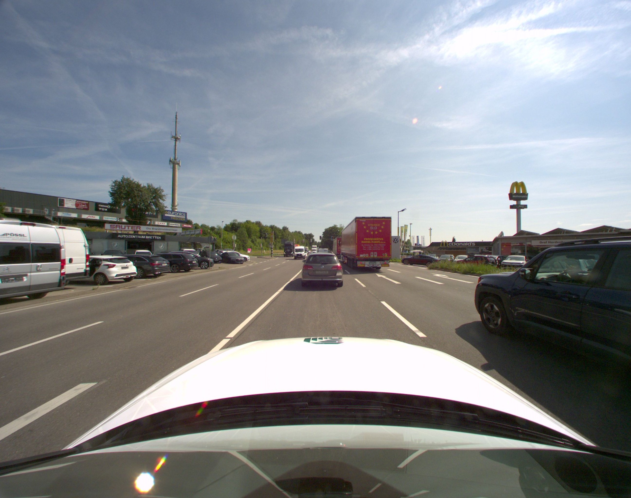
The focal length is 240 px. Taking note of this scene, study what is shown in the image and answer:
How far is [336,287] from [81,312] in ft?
25.7

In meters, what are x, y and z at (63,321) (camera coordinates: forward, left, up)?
(5.56, 6.05, -1.71)

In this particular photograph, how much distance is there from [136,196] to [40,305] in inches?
2058

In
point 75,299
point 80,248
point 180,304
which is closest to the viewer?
point 180,304

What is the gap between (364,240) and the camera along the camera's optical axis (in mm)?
16822

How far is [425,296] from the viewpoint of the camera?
7.71 meters

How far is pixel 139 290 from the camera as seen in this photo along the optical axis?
10.0 metres

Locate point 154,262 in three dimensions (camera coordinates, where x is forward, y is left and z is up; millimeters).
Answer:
(14729, 10304, -953)

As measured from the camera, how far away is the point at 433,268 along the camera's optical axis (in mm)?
19102

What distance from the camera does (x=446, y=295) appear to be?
7824mm

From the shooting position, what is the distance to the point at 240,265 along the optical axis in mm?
27649

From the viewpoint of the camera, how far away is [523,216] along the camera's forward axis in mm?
39427

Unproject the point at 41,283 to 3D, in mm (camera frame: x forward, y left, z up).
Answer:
(8050, 9482, -1201)

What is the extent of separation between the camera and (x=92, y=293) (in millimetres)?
9388

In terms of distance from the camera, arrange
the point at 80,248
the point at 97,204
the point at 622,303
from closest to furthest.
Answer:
the point at 622,303, the point at 80,248, the point at 97,204

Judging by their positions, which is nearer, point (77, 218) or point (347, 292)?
point (347, 292)

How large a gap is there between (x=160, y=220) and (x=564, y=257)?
85682 millimetres

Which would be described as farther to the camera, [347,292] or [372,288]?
[372,288]

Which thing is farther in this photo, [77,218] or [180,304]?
[77,218]

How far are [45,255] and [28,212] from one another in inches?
2646

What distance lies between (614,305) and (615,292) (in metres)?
0.14

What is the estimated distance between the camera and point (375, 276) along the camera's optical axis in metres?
14.1

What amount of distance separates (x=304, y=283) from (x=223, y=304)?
357 centimetres
